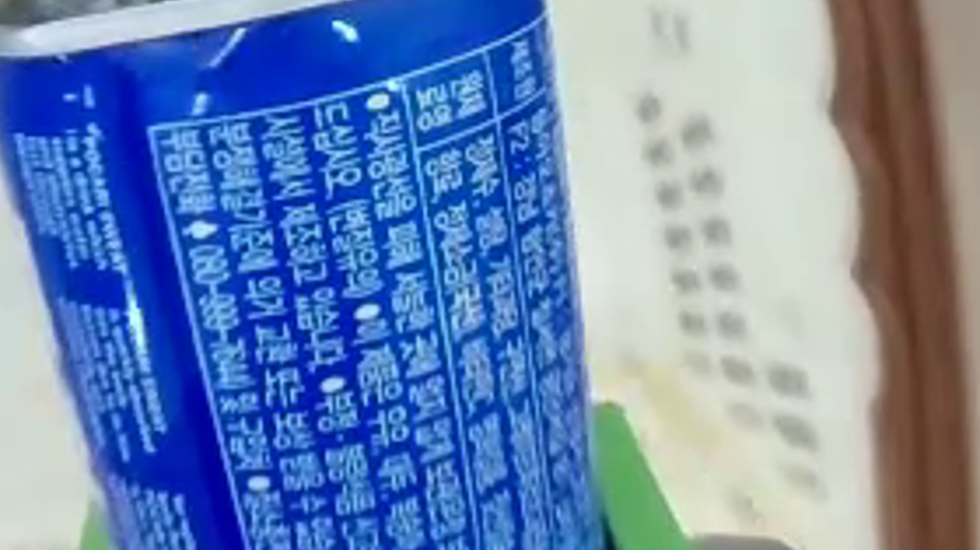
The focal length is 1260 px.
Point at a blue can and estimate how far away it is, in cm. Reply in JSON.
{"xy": [278, 134], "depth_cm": 9.6}
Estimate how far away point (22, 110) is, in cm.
10.3
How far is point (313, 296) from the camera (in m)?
0.098
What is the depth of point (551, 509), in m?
0.110
